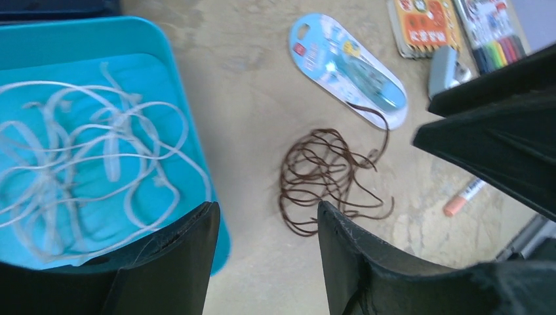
tool tip to the orange card at (427, 22) along axis: 29.5 cm
the orange card at (427, 22) side relative to gripper (left/right): right
